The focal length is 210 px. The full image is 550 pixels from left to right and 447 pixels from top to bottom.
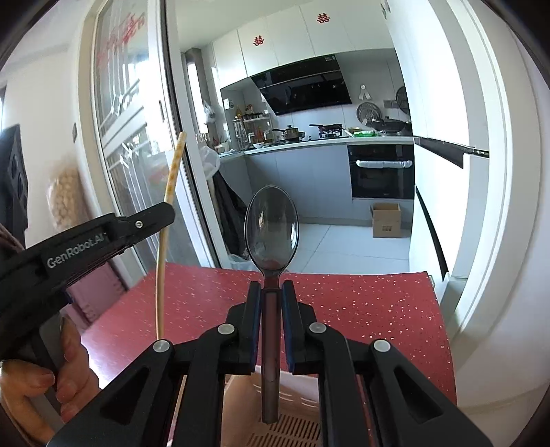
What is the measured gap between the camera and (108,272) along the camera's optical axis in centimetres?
113.9

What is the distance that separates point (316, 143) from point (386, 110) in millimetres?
868

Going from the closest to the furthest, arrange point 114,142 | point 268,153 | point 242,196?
point 114,142
point 268,153
point 242,196

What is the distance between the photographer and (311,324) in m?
0.079

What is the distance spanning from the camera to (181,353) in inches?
2.57

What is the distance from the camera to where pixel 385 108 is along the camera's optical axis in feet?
5.091

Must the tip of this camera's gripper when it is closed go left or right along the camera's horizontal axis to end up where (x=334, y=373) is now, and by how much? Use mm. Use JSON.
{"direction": "right", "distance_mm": 19}

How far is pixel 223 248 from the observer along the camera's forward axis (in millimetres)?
625

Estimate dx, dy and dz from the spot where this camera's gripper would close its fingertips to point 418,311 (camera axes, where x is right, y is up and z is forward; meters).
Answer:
(0.255, -0.094, 0.148)

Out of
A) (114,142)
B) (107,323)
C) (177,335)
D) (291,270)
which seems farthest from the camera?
(291,270)

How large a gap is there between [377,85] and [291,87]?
885 mm

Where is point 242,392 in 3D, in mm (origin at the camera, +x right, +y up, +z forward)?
(-23, -133, 141)

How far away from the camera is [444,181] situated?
41.0 centimetres

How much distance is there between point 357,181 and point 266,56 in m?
1.483

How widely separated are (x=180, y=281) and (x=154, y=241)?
372 millimetres

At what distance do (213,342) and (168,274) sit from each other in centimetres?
57.4

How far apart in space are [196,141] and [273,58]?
1.745 meters

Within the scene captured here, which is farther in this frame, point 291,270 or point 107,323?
point 291,270

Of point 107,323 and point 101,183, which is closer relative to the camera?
point 107,323

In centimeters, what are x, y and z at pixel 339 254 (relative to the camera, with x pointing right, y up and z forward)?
(51.1, -14.0, 148.3)

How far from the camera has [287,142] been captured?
1915 mm

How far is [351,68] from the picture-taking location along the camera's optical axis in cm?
148.4

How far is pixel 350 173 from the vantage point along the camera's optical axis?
1.603 meters

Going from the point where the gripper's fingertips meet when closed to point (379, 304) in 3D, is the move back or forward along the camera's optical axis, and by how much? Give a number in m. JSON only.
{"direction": "forward", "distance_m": 0.194}

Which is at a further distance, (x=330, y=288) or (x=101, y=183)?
(x=101, y=183)

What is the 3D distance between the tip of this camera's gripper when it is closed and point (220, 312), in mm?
305

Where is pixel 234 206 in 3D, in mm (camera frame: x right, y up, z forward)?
(-154, 128, 937)
